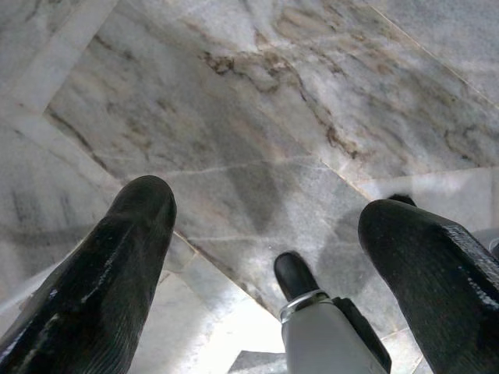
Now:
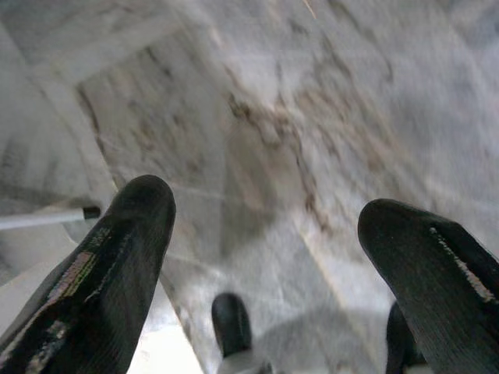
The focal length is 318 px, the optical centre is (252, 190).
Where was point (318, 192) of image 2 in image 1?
[336, 121]
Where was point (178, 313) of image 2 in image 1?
[246, 289]
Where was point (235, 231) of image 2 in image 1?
[267, 194]
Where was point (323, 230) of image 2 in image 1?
[354, 158]
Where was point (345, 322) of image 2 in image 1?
hidden
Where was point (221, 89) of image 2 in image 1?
[192, 52]
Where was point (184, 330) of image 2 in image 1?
[257, 301]
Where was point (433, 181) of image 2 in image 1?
[455, 60]
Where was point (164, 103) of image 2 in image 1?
[141, 91]
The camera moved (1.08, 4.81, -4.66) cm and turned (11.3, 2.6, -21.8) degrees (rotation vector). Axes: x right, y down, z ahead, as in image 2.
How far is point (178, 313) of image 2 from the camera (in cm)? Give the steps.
Match in image 1: (246, 289)
Lens distortion: small
Corrected for the turn = (246, 289) rotated by (-11.3, -2.6, 21.8) degrees = (179, 349)
Shift in y = 349 - 313 = 36 px
Pixels from centre = 349 - 190 = 159 px
Depth = (focal length × move down - pixels from centre × move ahead) / shift = (318 × 4.81 - 159 × (-4.66)) / 36 = (1529.58 - (-740.94)) / 36 = 2270.52 / 36 = 63.1 cm
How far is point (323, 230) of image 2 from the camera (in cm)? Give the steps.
Match in image 1: (354, 158)
Lens distortion: small
Corrected for the turn = (354, 158) rotated by (-11.3, -2.6, 21.8) degrees = (332, 257)
Shift in y = 257 - 230 = 27 px
Pixels from centre = 257 - 190 = 67 px
Depth = (focal length × move down - pixels from centre × move ahead) / shift = (318 × 4.81 - 67 × (-4.66)) / 27 = (1529.58 - (-312.22)) / 27 = 1841.8 / 27 = 68.2 cm
